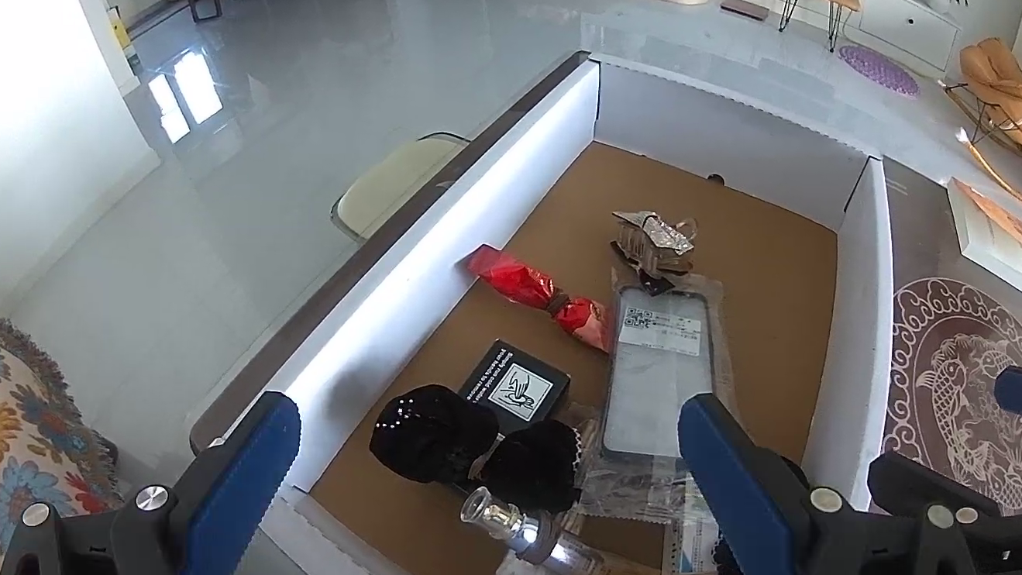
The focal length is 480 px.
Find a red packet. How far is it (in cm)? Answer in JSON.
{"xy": [511, 277], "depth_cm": 37.6}
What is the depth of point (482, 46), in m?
1.973
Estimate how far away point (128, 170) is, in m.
1.713
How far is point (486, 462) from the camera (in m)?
0.263
